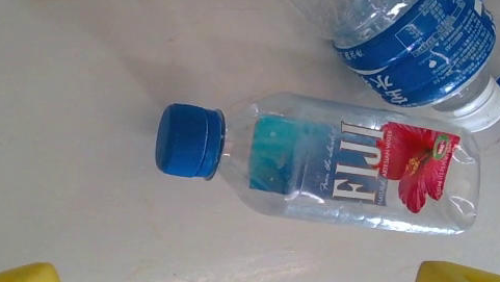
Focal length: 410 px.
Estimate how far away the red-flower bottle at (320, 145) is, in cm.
17.8
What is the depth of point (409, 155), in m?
0.186
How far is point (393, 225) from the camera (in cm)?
18.9
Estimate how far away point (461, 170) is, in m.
0.203
